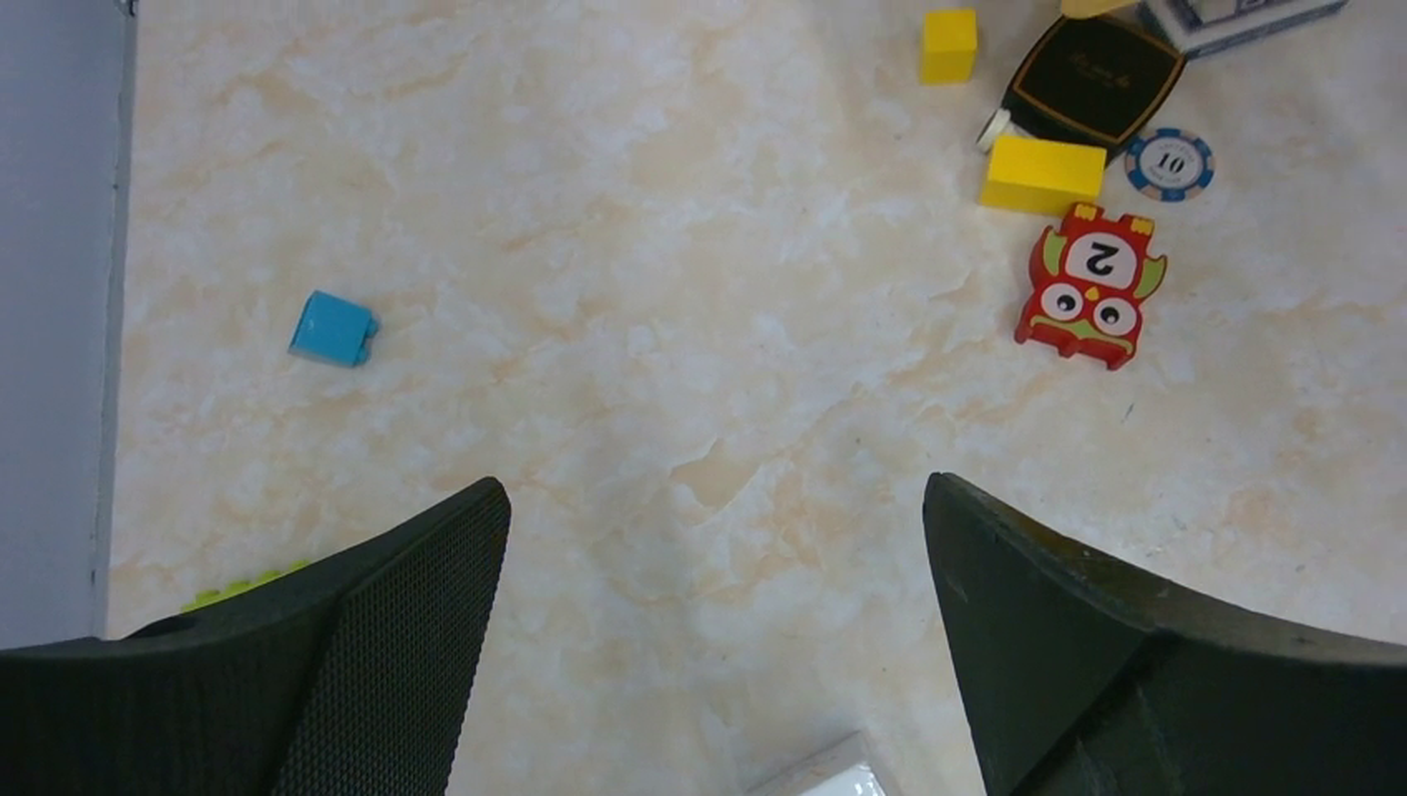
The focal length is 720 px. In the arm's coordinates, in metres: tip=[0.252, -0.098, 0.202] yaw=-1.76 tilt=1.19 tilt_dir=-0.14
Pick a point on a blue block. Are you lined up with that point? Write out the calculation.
Blue block: at (334, 332)
Where the gripper would land if it went straight down: (772, 568)
Offset right in the picture ≈ -0.220 m
Offset up in the picture ≈ 0.119 m
Picture right, in the arm's axes = (cos(yaw), sin(yaw)) = (cos(-1.76), sin(-1.76)) = (-0.188, -0.982)
Picture up, in the arm's axes = (-sin(yaw), cos(yaw)) = (0.982, -0.188)
Move = offset right * picture right + offset up * picture up = -0.220 * (-0.188, -0.982) + 0.119 * (0.982, -0.188) = (0.158, 0.194) m
Goal = tip + move = (0.252, -0.098) + (0.158, 0.194) = (0.410, 0.096) m
Length of the move = sqrt(0.158^2 + 0.194^2) = 0.250 m
Lined up (within 0.02 m)? 0.250 >= 0.02, so no
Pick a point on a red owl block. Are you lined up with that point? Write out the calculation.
Red owl block: at (1097, 274)
Where the gripper would land if it went straight down: (772, 568)
Offset right in the picture ≈ 0.152 m
Offset up in the picture ≈ 0.125 m
Picture right, in the arm's axes = (cos(yaw), sin(yaw)) = (cos(-1.76), sin(-1.76)) = (-0.188, -0.982)
Picture up, in the arm's axes = (-sin(yaw), cos(yaw)) = (0.982, -0.188)
Move = offset right * picture right + offset up * picture up = 0.152 * (-0.188, -0.982) + 0.125 * (0.982, -0.188) = (0.094, -0.173) m
Goal = tip + move = (0.252, -0.098) + (0.094, -0.173) = (0.346, -0.271) m
Length of the move = sqrt(0.094^2 + (-0.173)^2) = 0.197 m
Lined up (within 0.02 m)? 0.197 >= 0.02, so no
